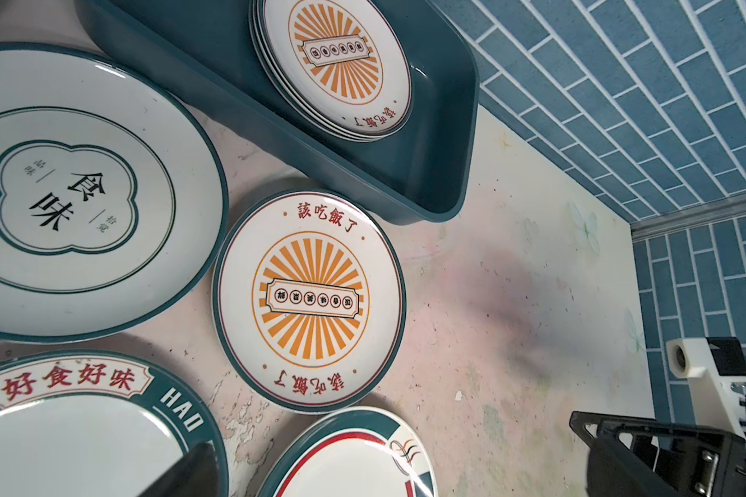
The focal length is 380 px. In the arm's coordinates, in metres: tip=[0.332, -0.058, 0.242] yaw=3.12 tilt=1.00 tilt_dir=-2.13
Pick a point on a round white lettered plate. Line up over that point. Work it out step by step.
Round white lettered plate: at (51, 218)
Where the gripper would land: (192, 413)
Gap right in the picture ≈ -0.097 m
Gap up in the picture ≈ 0.111 m
Picture right, in the arm's axes = (cos(yaw), sin(yaw)) = (cos(3.12), sin(3.12)) = (-1.000, 0.022)
Picture up, in the arm's axes = (-sin(yaw), cos(yaw)) = (-0.022, -1.000)
Move = gap right × picture right + gap up × picture up = -0.097 × (-1.000, 0.022) + 0.111 × (-0.022, -1.000) = (0.095, -0.113) m
Target = tip + move = (0.332, -0.058) + (0.095, -0.113) = (0.427, -0.171) m
Length of the move = √(0.095² + (-0.113)²) = 0.148 m
Lined up before moving (within 0.02 m)? 0.148 ≥ 0.02, so no
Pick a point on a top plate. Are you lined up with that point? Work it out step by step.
Top plate: at (334, 45)
Where the gripper would land: (192, 413)
Gap right in the picture ≈ 0.074 m
Gap up in the picture ≈ 0.324 m
Picture right, in the arm's axes = (cos(yaw), sin(yaw)) = (cos(3.12), sin(3.12)) = (-1.000, 0.022)
Picture up, in the arm's axes = (-sin(yaw), cos(yaw)) = (-0.022, -1.000)
Move = gap right × picture right + gap up × picture up = 0.074 × (-1.000, 0.022) + 0.324 × (-0.022, -1.000) = (-0.081, -0.322) m
Target = tip + move = (0.332, -0.058) + (-0.081, -0.322) = (0.251, -0.380) m
Length of the move = √((-0.081)² + (-0.322)²) = 0.332 m
Lined up (within 0.02 m)? 0.332 ≥ 0.02, so no
